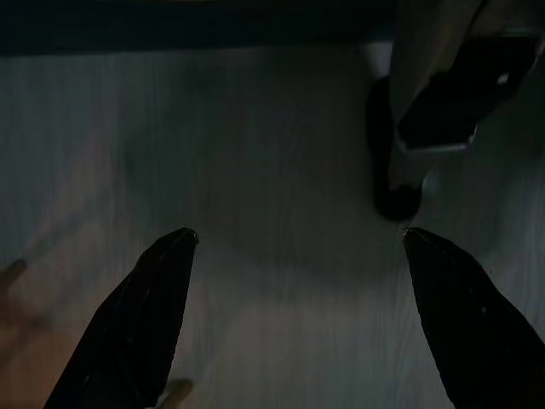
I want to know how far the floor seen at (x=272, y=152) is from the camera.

48.0 centimeters

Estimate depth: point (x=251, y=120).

47.7 centimeters

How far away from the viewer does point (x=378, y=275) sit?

48.9 centimeters

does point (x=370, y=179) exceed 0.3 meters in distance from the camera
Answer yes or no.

Yes

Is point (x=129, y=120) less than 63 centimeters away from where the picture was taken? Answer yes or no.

Yes

